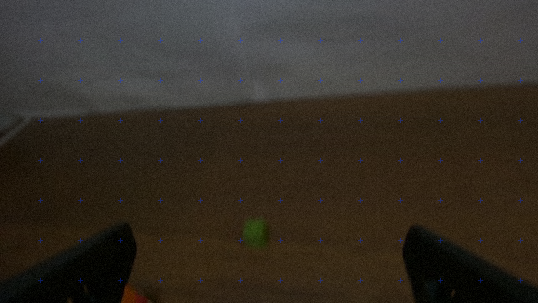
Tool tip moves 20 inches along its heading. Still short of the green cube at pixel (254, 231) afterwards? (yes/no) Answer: No.
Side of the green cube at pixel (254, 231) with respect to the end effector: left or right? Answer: Left.
